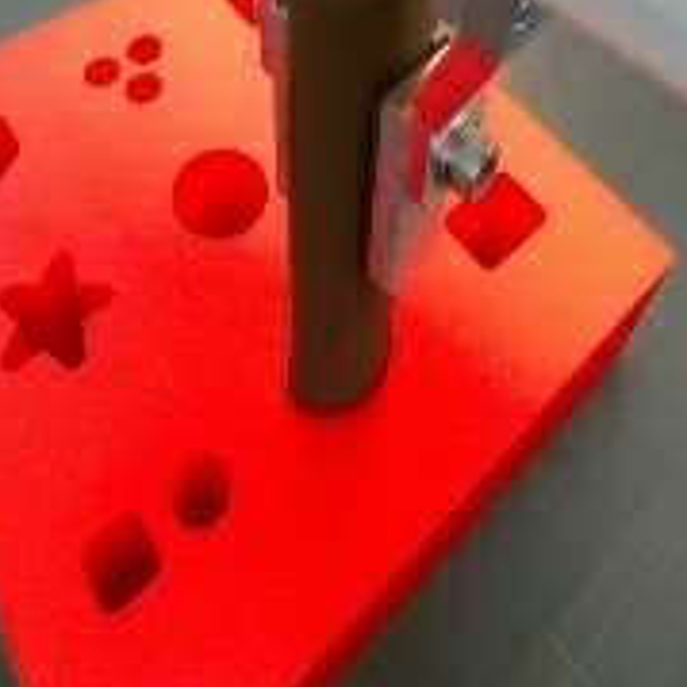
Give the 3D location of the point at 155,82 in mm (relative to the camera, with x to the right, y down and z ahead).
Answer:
(-78, -82, 245)

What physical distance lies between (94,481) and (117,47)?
15.2 centimetres

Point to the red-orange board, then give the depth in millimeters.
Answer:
(416, 566), 180 millimeters

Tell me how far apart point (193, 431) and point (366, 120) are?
0.284ft

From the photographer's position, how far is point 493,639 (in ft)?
0.67

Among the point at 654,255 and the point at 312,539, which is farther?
the point at 654,255

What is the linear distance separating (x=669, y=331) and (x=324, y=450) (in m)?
0.18

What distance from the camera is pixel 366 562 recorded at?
16.3 centimetres

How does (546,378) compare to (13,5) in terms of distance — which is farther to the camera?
(13,5)

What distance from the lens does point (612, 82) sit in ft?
1.14

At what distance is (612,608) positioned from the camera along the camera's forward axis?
0.697ft

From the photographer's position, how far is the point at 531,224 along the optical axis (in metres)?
0.23

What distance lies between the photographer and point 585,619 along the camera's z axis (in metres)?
0.21

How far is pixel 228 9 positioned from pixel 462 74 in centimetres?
19.0

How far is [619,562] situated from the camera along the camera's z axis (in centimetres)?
22.0

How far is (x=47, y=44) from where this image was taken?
24.7 centimetres

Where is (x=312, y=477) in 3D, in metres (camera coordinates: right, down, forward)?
(-0.009, 0.029, 0.172)

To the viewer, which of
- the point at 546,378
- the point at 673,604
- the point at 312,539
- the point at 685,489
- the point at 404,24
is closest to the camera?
the point at 404,24
